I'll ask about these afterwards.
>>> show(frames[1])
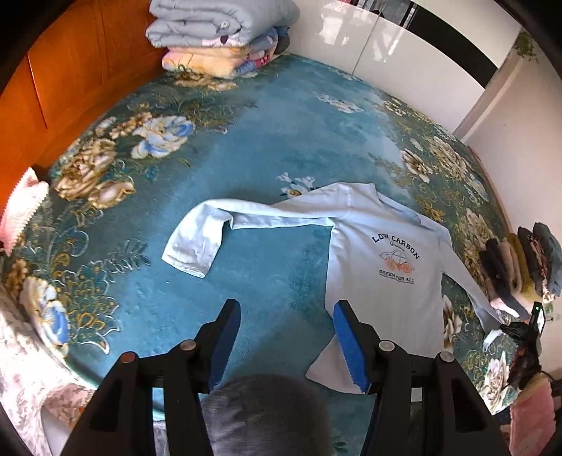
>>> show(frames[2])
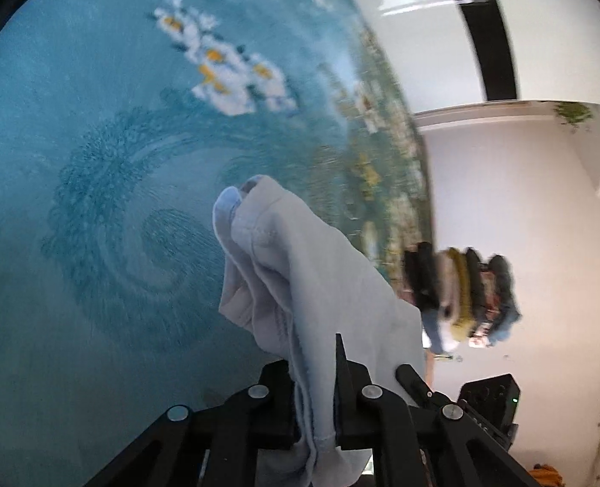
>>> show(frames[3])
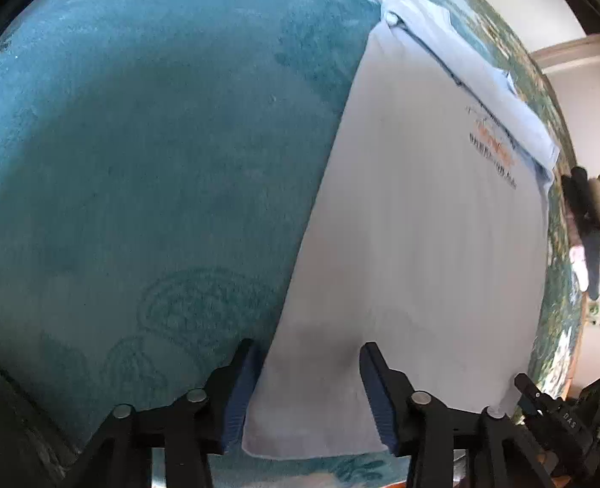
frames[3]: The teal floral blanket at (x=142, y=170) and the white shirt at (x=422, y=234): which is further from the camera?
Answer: the white shirt
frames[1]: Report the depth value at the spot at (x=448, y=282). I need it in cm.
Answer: about 43.4 cm
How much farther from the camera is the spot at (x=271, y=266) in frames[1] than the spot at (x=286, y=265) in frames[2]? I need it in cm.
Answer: 27.7 cm
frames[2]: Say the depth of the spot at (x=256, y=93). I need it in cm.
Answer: about 27.9 cm
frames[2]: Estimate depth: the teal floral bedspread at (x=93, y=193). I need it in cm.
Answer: about 13.4 cm
